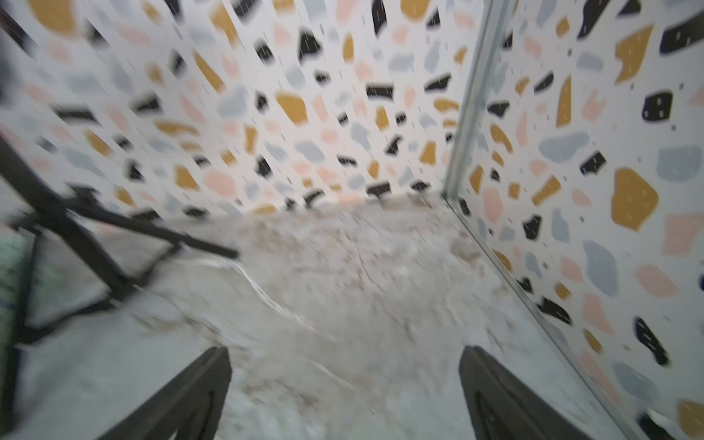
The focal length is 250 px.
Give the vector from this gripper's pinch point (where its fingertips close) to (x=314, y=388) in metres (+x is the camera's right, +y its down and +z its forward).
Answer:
(-0.037, 0.127, 0.180)

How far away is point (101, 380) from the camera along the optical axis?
28.7 cm

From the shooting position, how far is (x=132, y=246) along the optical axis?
0.45 metres

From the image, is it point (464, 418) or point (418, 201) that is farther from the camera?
point (418, 201)

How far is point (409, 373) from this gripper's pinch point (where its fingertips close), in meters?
0.23

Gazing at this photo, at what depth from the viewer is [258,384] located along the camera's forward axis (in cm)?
28.0

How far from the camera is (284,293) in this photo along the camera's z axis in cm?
36.8

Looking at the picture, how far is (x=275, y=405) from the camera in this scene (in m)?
0.26

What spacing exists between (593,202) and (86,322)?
681mm

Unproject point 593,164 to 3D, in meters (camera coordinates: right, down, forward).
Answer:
(0.299, -0.060, 0.297)

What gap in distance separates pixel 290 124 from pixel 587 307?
51.2 centimetres

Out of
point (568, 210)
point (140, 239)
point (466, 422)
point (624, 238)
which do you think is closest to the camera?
point (466, 422)

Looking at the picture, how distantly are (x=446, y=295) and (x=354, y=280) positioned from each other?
0.14 metres

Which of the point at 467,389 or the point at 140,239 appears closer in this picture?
the point at 467,389

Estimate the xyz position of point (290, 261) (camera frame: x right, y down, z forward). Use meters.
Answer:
(-0.094, 0.067, 0.415)

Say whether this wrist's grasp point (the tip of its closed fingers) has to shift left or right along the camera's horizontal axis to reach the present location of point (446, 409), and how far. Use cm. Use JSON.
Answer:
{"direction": "right", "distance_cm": 10.5}

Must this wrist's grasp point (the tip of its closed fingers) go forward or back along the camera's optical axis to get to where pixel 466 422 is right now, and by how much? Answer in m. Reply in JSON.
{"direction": "forward", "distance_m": 0.155}

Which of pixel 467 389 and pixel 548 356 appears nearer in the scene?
pixel 467 389

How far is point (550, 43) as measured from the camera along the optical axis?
325 mm

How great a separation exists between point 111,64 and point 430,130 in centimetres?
53.8

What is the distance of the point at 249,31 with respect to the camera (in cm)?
36.9

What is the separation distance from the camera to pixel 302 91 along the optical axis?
1.397 feet

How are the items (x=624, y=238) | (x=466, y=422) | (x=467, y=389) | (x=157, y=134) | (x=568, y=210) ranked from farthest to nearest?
1. (x=157, y=134)
2. (x=568, y=210)
3. (x=624, y=238)
4. (x=466, y=422)
5. (x=467, y=389)

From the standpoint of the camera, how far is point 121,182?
0.46m

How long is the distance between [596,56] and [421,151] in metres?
0.28

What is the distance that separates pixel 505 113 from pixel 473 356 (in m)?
0.45

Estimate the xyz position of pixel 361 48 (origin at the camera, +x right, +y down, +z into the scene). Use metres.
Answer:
(0.025, -0.257, 0.402)
